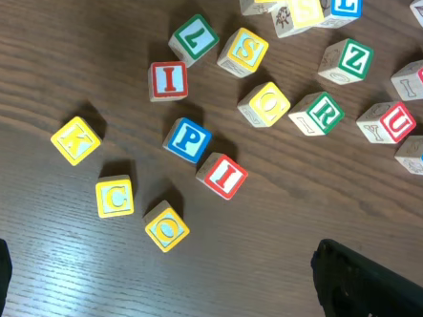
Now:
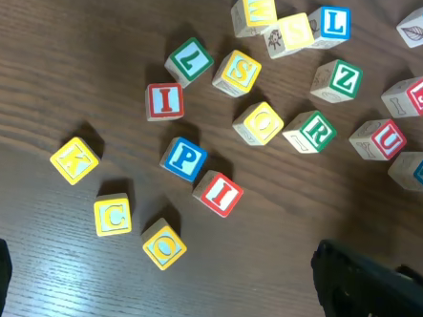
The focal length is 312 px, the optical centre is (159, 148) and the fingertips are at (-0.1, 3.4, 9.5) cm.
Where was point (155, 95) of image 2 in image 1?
[158, 73]
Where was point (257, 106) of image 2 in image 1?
[263, 87]
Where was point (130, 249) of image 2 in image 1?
[132, 231]
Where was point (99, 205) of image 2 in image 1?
[101, 187]
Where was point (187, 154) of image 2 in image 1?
[191, 135]
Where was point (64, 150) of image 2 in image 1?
[65, 130]
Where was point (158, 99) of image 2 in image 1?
[161, 78]
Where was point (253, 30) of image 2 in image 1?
[260, 7]
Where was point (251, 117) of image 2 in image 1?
[257, 98]
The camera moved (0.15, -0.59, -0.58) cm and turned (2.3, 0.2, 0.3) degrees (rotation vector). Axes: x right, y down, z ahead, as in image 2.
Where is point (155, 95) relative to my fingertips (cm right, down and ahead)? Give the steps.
In image 1: (158, 73)
Lens distortion: small
Corrected for the turn = (158, 73) rotated by (-2.3, -0.2, -0.3) degrees = (157, 86)
Parallax in y = 86 − 95 = -9 px, too small to triangulate
Depth by eye ≈ 26.8 cm
Right of the camera = (x − centre x) × depth / focal length = (155 − 159) × 26.8 / 312 = -0.3 cm
Down from the camera = (y − centre y) × depth / focal length = (95 − 148) × 26.8 / 312 = -4.6 cm
From the fingertips = (right, down, depth) − fingertips = (-0.3, -4.6, 26.8) − (-0.1, 3.4, 9.5) = (-0.2, -8.0, 17.3) cm
Between the fingers? no
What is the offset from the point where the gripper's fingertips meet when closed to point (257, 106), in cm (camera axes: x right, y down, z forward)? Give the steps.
In image 1: (263, 87)
Lens distortion: small
Corrected for the turn = (263, 87) rotated by (-2.3, -0.2, -0.3) degrees = (261, 99)
Parallax in y = 99 − 106 = -7 px, too small to triangulate
Depth by eye ≈ 28.2 cm
Right of the camera = (x − centre x) × depth / focal length = (257 − 159) × 28.2 / 312 = 8.9 cm
Down from the camera = (y − centre y) × depth / focal length = (106 − 148) × 28.2 / 312 = -3.8 cm
From the fingertips = (right, down, depth) − fingertips = (8.9, -3.8, 28.2) − (-0.1, 3.4, 9.5) = (9.0, -7.2, 18.7) cm
Between the fingers? no
